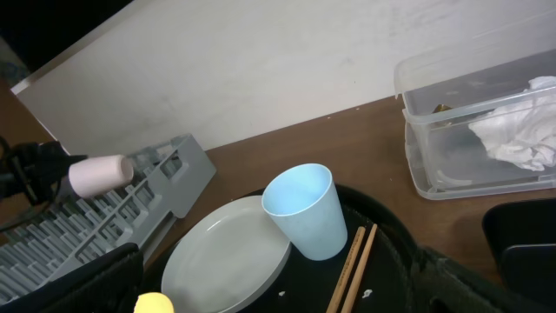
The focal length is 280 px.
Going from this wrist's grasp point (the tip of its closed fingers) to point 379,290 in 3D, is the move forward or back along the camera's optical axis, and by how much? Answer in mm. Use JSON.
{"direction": "forward", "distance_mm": 154}

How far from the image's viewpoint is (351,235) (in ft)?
1.024

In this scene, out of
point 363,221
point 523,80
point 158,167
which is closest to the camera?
point 363,221

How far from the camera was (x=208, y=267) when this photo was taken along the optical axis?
0.374 meters

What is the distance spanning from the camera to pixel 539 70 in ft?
1.161

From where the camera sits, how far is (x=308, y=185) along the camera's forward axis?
1.042ft

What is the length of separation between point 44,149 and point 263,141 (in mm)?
428

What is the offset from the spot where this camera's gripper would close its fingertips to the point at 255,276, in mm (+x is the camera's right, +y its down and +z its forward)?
(-23, 105, 232)

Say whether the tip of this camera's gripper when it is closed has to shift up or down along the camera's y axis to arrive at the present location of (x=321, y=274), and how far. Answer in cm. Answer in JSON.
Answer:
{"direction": "down", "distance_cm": 8.7}

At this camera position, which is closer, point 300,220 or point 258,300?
point 300,220

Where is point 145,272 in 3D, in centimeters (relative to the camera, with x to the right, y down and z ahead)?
(-19.4, 17.5, 41.9)

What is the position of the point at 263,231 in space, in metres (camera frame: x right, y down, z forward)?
(-0.016, 0.104, 0.384)

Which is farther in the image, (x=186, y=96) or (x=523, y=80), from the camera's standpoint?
(x=186, y=96)

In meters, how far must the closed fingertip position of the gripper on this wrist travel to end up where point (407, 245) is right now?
0.210

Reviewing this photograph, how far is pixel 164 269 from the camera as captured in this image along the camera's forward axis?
1.310 feet

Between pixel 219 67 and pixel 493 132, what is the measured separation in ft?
1.736

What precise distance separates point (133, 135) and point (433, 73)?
77.6 centimetres

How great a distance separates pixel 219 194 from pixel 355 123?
0.295m

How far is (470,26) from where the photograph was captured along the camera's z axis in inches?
18.57

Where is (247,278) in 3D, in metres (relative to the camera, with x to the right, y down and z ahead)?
(-0.033, 0.144, 0.329)

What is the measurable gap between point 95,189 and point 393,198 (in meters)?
0.483

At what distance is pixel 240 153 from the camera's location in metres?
0.666

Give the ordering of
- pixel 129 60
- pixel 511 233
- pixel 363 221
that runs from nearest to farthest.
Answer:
pixel 511 233, pixel 363 221, pixel 129 60

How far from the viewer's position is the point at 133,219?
0.421 m

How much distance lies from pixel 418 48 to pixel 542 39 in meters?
0.197

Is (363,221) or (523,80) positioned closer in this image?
(363,221)

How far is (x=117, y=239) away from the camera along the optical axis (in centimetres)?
39.5
